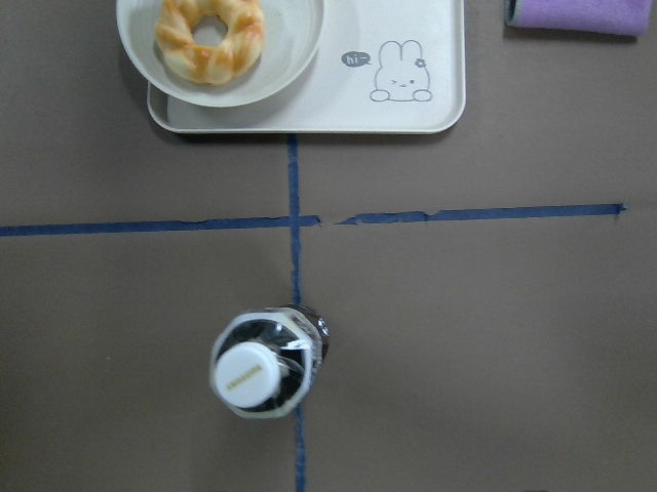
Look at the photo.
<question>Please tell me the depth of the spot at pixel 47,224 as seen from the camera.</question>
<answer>45.6 centimetres</answer>
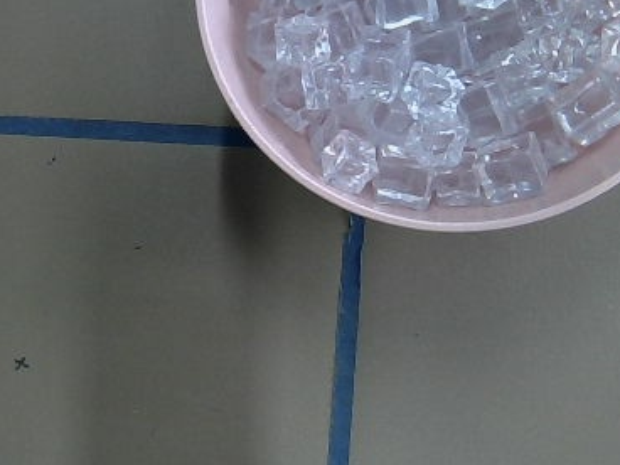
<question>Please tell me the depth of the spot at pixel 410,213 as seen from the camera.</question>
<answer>32.9 centimetres</answer>
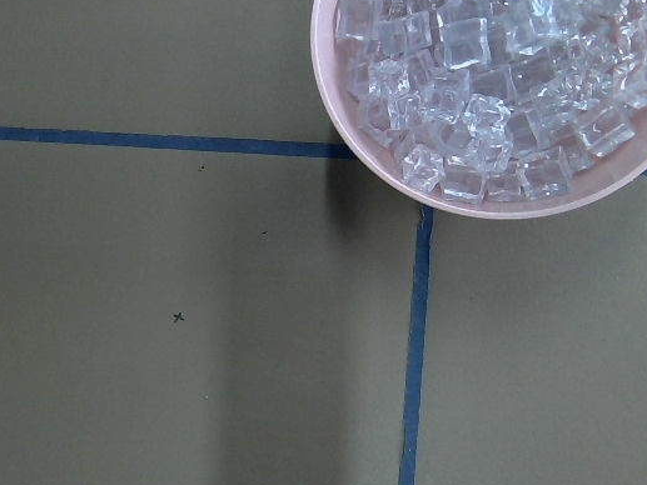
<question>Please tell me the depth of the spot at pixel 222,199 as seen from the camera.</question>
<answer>41.2 centimetres</answer>
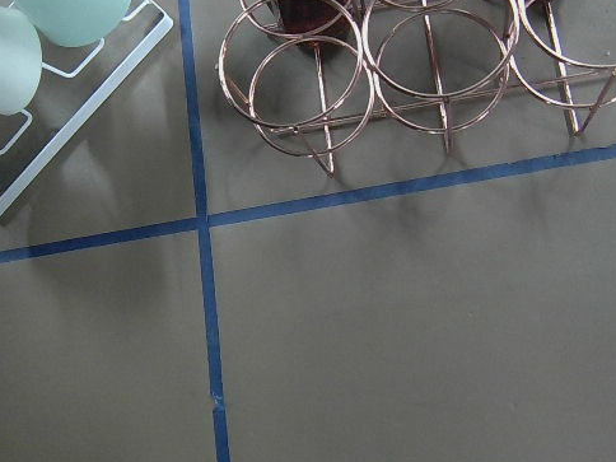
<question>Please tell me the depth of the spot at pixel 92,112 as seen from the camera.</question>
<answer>49.8 centimetres</answer>
